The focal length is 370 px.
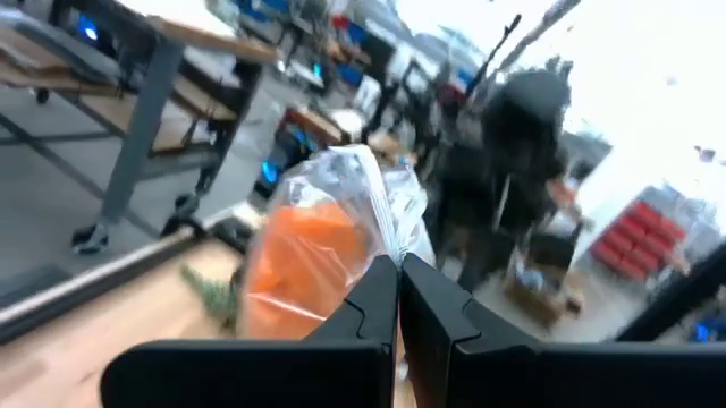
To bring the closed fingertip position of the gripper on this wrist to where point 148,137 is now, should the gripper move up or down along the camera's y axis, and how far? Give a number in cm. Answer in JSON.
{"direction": "up", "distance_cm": 27.5}

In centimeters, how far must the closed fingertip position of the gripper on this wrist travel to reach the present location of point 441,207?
21.8

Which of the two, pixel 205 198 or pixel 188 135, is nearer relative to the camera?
pixel 188 135

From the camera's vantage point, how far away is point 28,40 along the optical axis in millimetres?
1715

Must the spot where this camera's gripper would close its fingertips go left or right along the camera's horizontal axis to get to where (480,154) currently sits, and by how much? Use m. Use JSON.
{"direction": "right", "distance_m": 0.084}

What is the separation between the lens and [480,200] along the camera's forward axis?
30.6 cm

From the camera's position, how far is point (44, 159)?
6.025 feet

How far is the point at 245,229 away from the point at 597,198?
180.70 inches

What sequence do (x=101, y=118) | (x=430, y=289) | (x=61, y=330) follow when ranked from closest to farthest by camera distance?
(x=430, y=289) < (x=61, y=330) < (x=101, y=118)

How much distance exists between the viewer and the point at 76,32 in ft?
6.826

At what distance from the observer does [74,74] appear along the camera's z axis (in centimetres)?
171.1

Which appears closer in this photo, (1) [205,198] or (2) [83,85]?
(2) [83,85]

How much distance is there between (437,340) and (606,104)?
16.638 ft

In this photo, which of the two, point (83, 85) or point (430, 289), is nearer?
point (430, 289)

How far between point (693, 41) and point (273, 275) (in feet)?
16.959

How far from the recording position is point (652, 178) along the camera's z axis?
4.073 m

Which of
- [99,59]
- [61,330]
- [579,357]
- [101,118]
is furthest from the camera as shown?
[99,59]

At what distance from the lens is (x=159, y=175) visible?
1.568 m

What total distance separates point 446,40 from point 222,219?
4152mm

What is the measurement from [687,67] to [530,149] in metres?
4.925

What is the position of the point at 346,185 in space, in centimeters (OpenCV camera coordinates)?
(-0.7, -0.8, 13.0)

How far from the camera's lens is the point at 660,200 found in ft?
13.457

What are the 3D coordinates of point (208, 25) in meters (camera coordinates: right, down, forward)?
(-0.583, -0.674, 1.350)

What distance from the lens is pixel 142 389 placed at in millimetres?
34

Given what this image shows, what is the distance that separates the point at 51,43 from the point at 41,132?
0.496 meters

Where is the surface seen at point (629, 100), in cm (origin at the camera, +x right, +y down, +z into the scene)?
(294.3, -119.5, 405.7)

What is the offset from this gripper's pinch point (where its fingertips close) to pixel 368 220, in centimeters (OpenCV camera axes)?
(-0.9, -1.5, 1.3)
